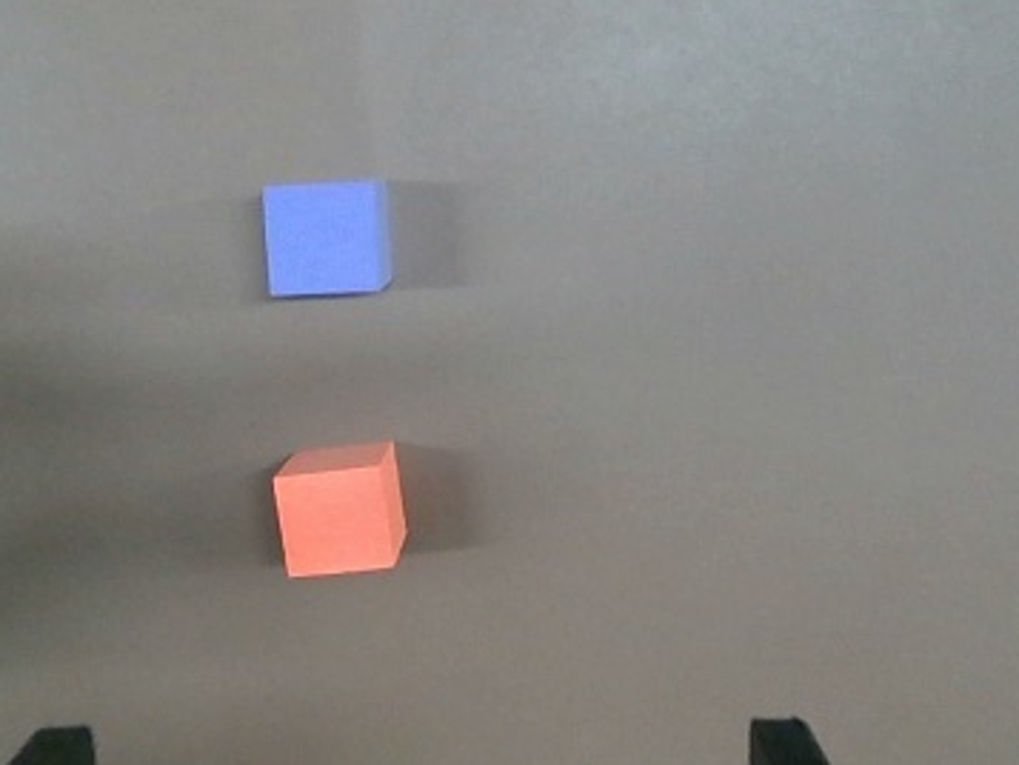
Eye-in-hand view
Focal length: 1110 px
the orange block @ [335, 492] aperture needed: 71 millimeters
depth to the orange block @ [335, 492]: 627 millimeters
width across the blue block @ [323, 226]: 67 millimeters
